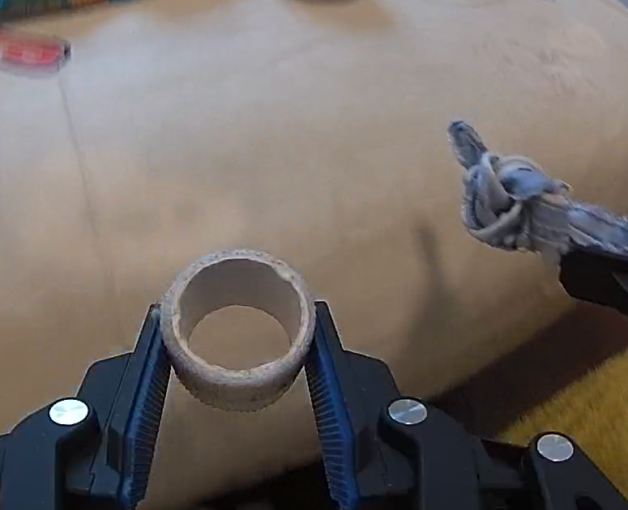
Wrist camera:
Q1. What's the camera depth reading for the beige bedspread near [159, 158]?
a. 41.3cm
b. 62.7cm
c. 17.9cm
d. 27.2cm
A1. c.

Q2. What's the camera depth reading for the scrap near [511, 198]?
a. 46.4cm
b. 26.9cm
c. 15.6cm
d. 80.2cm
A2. c.

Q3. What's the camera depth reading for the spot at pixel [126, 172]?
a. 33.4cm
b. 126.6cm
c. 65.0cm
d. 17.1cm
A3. d.

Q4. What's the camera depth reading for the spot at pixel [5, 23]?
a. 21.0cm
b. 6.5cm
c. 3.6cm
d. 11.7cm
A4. a.

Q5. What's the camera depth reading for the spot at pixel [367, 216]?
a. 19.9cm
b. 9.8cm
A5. a.

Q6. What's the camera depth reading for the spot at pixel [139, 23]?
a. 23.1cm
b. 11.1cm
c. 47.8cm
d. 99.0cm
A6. a.

